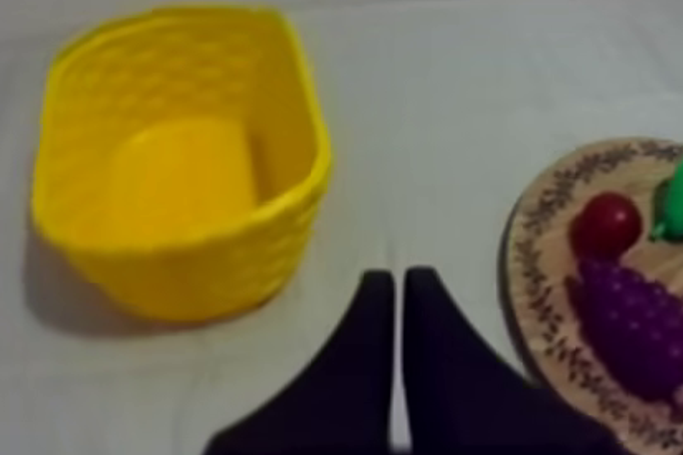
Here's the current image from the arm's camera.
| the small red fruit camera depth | 47.3 cm |
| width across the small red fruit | 6.0 cm |
